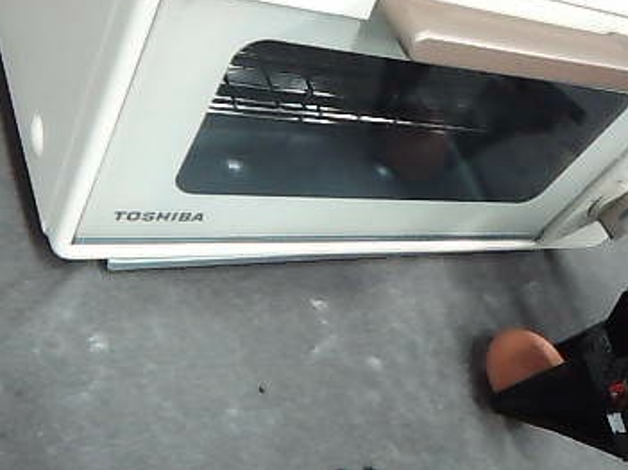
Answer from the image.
Q1. With x set to the cream toaster oven at [305, 25]'s center column, would img[:, :x] contain the egg at [519, 352]'s center?
[1] yes [2] no
A1. 2

Q2. To start with the leftmost of the two items in the image, which should the arm pick up, the egg at [519, 352] or the cream toaster oven at [305, 25]?
[1] the cream toaster oven [2] the egg
A2. 1

Q3. Of the statements the cream toaster oven at [305, 25] is nearer or the egg at [519, 352] is nearer, regarding closeness to the lens, which one holds?
[1] the egg is nearer [2] the cream toaster oven is nearer
A3. 2

